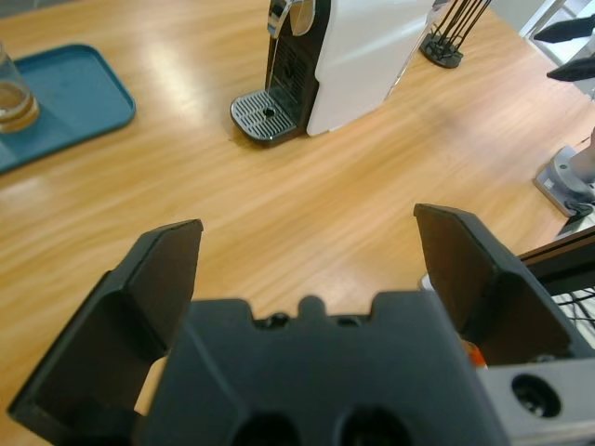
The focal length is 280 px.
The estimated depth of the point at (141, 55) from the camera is 427 millimetres.
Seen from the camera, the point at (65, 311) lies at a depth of 279 millimetres.
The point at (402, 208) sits 433 millimetres from the camera.
